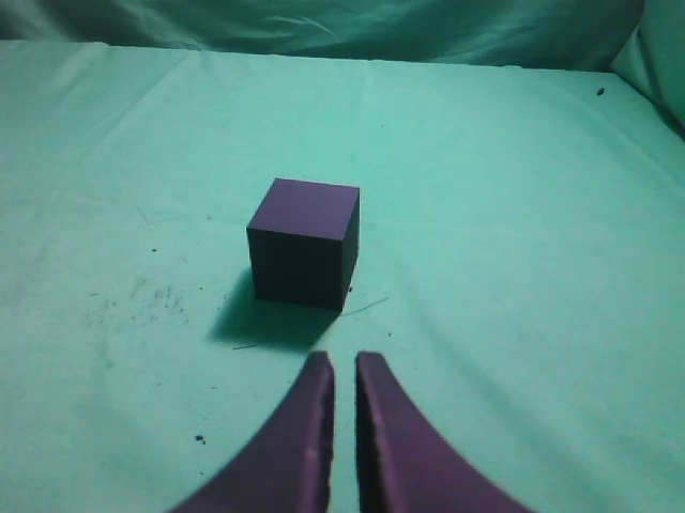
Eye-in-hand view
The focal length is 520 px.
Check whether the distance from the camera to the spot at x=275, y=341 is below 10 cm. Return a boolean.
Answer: False
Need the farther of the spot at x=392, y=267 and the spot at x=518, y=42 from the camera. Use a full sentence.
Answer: Between the spot at x=392, y=267 and the spot at x=518, y=42, the more distant from the lens is the spot at x=518, y=42.
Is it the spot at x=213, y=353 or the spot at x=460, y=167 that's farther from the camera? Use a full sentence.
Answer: As for the spot at x=213, y=353 and the spot at x=460, y=167, the farther away is the spot at x=460, y=167.
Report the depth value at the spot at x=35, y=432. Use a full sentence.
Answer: The spot at x=35, y=432 appears at a camera distance of 24.7 cm.
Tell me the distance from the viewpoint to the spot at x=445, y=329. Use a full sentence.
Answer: The depth of the spot at x=445, y=329 is 30.0 cm.
